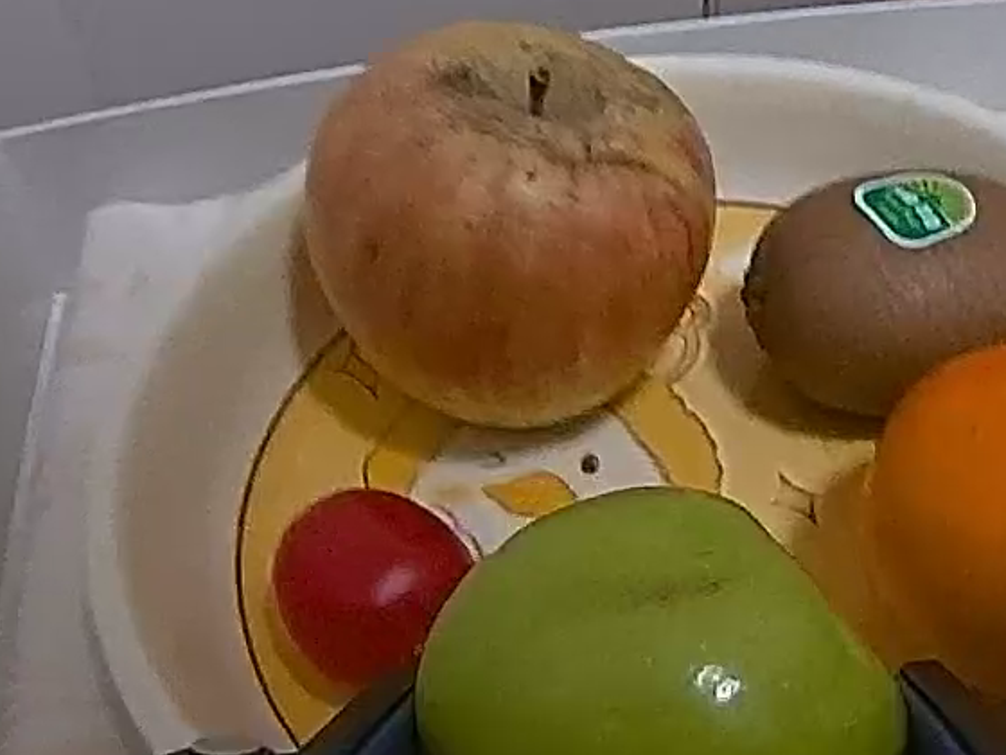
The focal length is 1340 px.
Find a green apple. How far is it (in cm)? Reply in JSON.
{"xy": [660, 739], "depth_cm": 11.8}
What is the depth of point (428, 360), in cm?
21.2
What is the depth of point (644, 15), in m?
1.26
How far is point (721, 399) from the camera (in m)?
0.25
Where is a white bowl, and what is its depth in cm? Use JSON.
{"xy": [250, 407], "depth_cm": 23.9}
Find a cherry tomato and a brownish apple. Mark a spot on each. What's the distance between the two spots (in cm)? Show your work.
Cherry tomato: pixel (370, 570), depth ~ 19.2 cm
Brownish apple: pixel (509, 189), depth ~ 19.9 cm
Difference across the image ~ 6.0 cm
Depth difference = 19.9 - 19.2 = 0.7 cm
Straight-line distance = sqrt(difference across the image**2 + depth difference**2) = sqrt(6.0**2 + 0.7**2) = 6.0 cm
